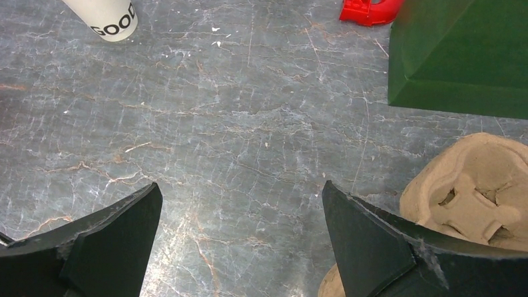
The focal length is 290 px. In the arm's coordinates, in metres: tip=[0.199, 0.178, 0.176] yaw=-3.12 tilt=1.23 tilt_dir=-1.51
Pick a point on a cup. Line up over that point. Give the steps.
Cup: at (107, 13)
Going straight down, the gripper lands at: (260, 224)
Gap right in the picture ≈ -0.187 m
Gap up in the picture ≈ 0.257 m
Picture right, in the arm's axes = (cos(yaw), sin(yaw)) = (cos(-3.12), sin(-3.12)) = (-1.000, -0.022)
Picture up, in the arm's axes = (-sin(yaw), cos(yaw)) = (0.022, -1.000)
Move = gap right * picture right + gap up * picture up = -0.187 * (-1.000, -0.022) + 0.257 * (0.022, -1.000) = (0.193, -0.253) m
New position = tip + move = (0.199, 0.178) + (0.193, -0.253) = (0.392, -0.075) m
Distance to move = sqrt(0.193^2 + (-0.253)^2) = 0.318 m
Lined up already (within 0.02 m)? 0.318 >= 0.02, so no
